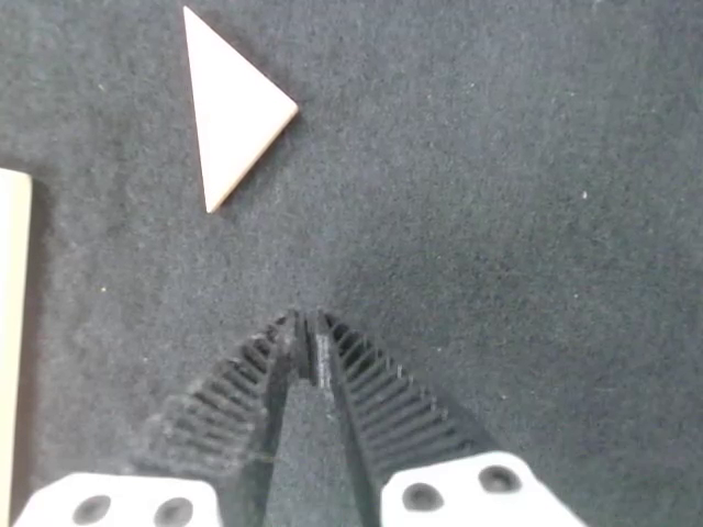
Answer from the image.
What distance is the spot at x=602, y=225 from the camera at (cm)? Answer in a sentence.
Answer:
The spot at x=602, y=225 sits 13.6 cm from the camera.
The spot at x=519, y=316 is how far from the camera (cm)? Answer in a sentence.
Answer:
In this image, the depth of the spot at x=519, y=316 is roughly 13.9 cm.
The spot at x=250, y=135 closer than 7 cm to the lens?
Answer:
No.
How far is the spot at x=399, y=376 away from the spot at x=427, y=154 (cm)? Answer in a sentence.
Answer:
Measured in 3D, the distance from the spot at x=399, y=376 to the spot at x=427, y=154 is 6.1 cm.
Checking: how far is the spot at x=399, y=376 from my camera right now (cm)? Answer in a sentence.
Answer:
The spot at x=399, y=376 is at a depth of 10.1 cm.
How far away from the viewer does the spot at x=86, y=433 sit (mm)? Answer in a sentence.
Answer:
Along the camera's viewing axis, the spot at x=86, y=433 is 140 mm out.
